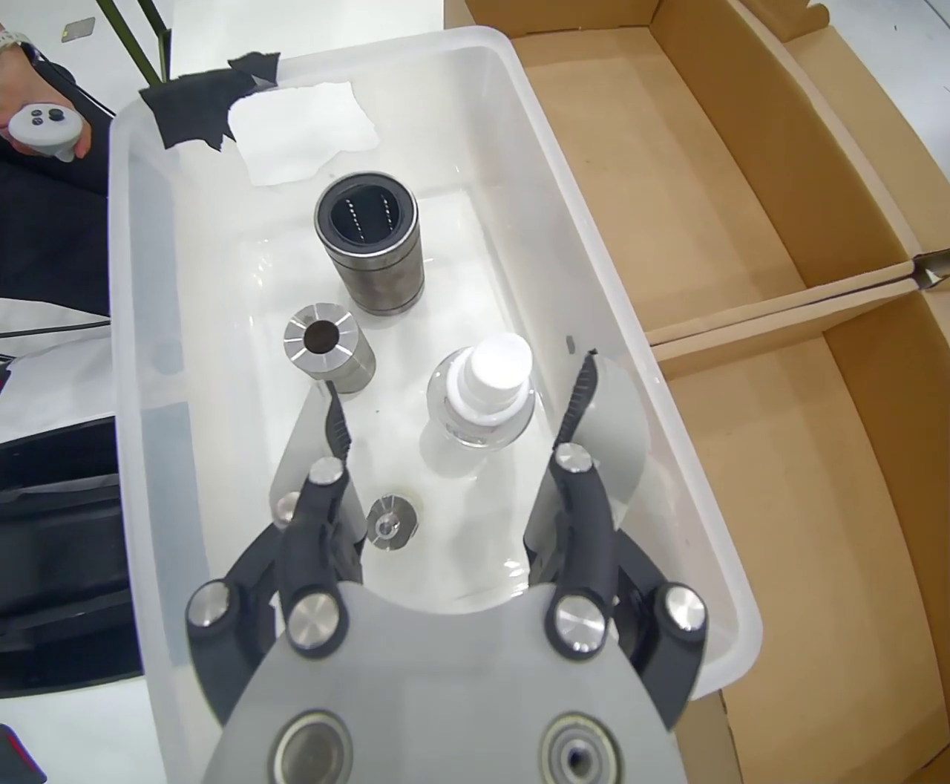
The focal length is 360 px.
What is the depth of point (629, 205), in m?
0.259
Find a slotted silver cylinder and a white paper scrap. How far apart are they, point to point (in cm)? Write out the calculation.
Slotted silver cylinder: pixel (326, 345), depth ≈ 18.2 cm
White paper scrap: pixel (304, 133), depth ≈ 18.9 cm
Gap across the image ≈ 11.9 cm
Depth gap = 18.9 - 18.2 = 0.7 cm
Straight-line distance = √(gap across the image² + depth gap²) = √(11.9² + 0.7²) = 11.9 cm
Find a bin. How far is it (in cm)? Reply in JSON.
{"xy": [608, 297], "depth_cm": 13.8}
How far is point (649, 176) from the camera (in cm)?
26.7
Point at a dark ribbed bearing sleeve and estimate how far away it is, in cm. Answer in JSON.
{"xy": [375, 248], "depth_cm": 16.9}
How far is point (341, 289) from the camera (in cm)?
23.6
